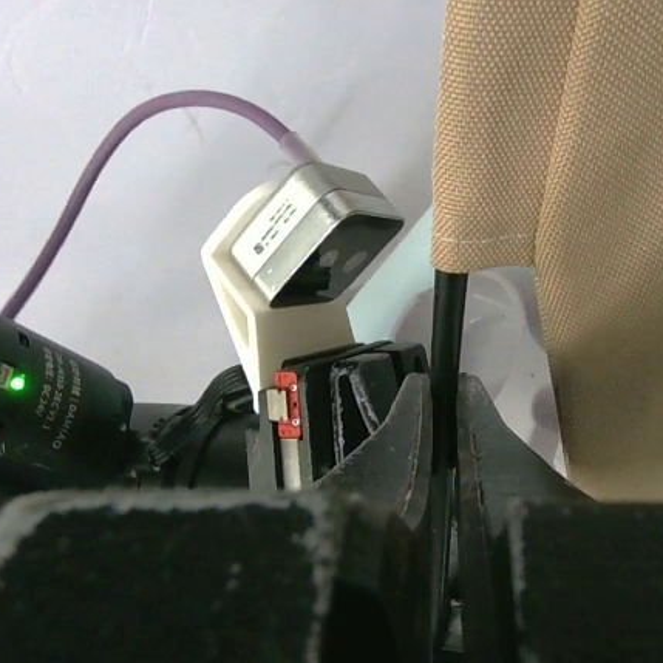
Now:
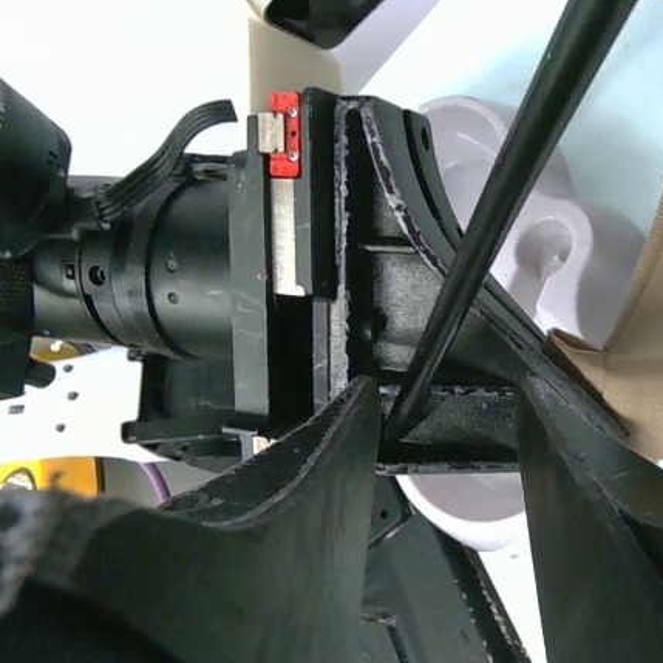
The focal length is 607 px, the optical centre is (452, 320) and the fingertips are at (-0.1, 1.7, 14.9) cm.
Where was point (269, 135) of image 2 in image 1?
[276, 407]
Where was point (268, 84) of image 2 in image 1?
[275, 357]
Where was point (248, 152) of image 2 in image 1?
[260, 418]
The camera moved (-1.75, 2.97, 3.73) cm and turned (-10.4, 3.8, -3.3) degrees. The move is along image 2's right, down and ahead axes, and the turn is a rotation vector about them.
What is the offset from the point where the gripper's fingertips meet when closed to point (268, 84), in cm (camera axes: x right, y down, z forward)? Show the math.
Same point in image 1: (275, 357)
Lens distortion: small
With the camera's turn undone = (275, 357) rotated by (10.4, -3.8, 3.3) degrees = (230, 234)
Parallax in y = 234 − 84 = 150 px
Pixels from centre = 234 − 320 = -86 px
Depth = (focal length × move down − pixels from centre × move ahead) / parallax = (607 × 2.97 − (-86) × 3.73) / 150 = (1802.79 − (-320.78)) / 150 = 2123.57 / 150 = 14.2 cm
Right of the camera = (x − centre x) × depth / focal length = (268 − 452) × 14.2 / 607 = -4.3 cm
Down from the camera = (y − centre y) × depth / focal length = (84 − 320) × 14.2 / 607 = -5.5 cm
From the fingertips = (right, down, depth) − fingertips = (-4.3, -5.5, 14.2) − (-0.1, 1.7, 14.9) = (-4.2, -7.2, -0.7) cm
Between the fingers? no
